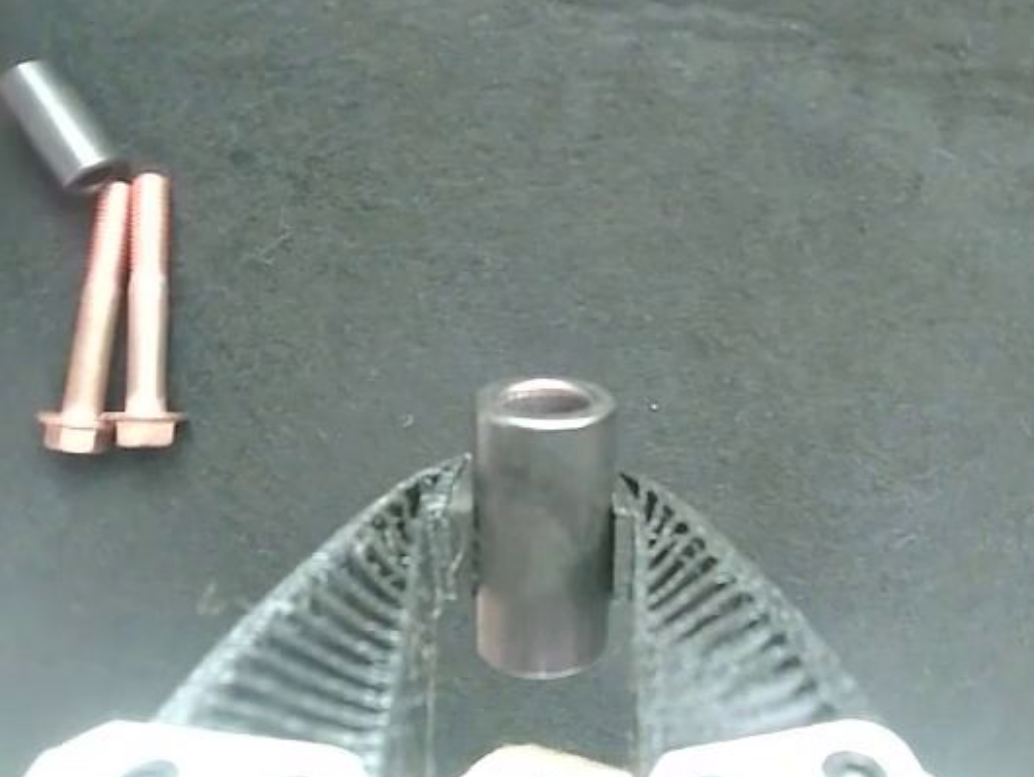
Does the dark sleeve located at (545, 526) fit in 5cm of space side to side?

yes

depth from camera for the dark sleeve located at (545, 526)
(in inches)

4.7in

